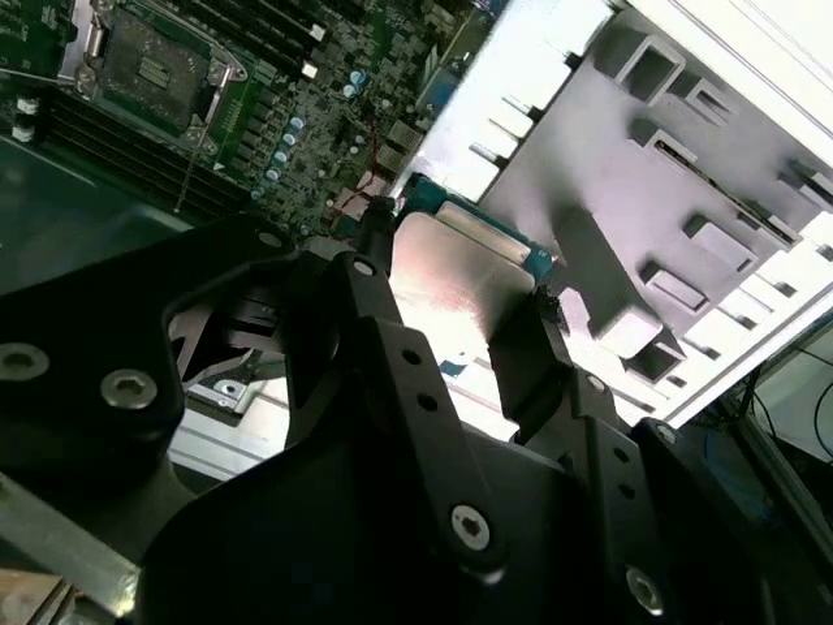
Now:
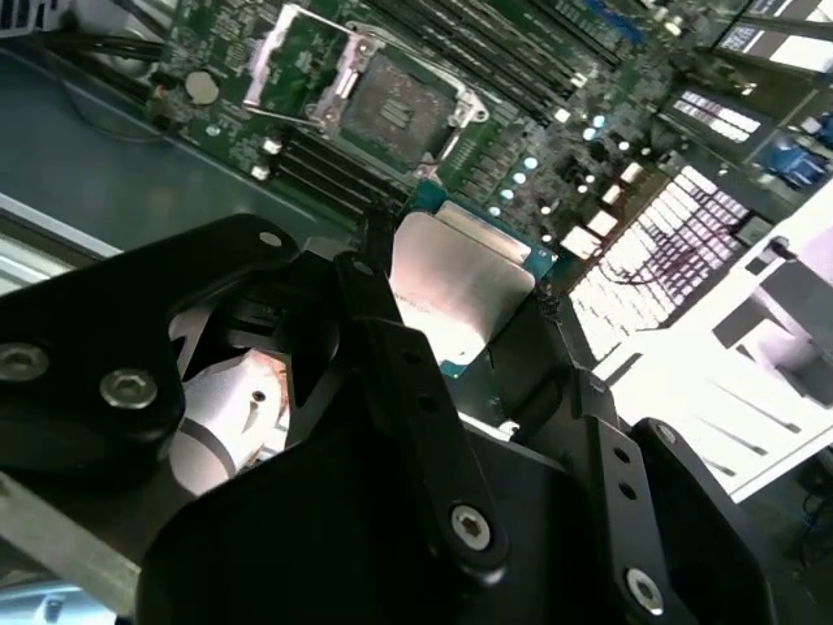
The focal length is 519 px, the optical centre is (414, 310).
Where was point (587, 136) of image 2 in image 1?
[347, 93]
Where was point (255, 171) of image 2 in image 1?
[15, 132]
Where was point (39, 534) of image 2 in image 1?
on the gripper
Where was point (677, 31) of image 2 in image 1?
out of view
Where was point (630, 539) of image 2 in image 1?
on the gripper
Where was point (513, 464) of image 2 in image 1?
on the gripper
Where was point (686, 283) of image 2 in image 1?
hidden
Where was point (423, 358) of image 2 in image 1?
on the gripper
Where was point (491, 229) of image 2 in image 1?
moved
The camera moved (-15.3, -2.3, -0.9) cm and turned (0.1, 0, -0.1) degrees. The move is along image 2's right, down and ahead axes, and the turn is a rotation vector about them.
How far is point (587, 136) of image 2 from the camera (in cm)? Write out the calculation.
In image 1: (347, 93)
Lens distortion: small
With the camera's turn undone = (347, 93) rotated by (-0.1, 0, 0.1) degrees = (347, 94)
Shift in x = 347 - 587 = -240 px
Pixels from centre = 347 - 414 = -67 px
Depth = (focal length · move right - pixels from centre · move ahead) / shift = (519 · (-15.3) - (-67) · (-0.9)) / (-240) = (-7940.7 - 60.3) / (-240) = -8001 / (-240) = 33.3 cm
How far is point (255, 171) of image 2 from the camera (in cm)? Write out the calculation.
In image 1: (15, 132)
Lens distortion: small
With the camera's turn undone = (15, 132) rotated by (-0.1, 0, 0.1) degrees = (16, 132)
Shift in x = 16 - 255 = -239 px
Pixels from centre = 16 - 414 = -398 px
Depth = (focal length · move right - pixels from centre · move ahead) / shift = (519 · (-15.3) - (-398) · (-0.9)) / (-239) = (-7940.7 - 358.2) / (-239) = -8298.9 / (-239) = 34.7 cm
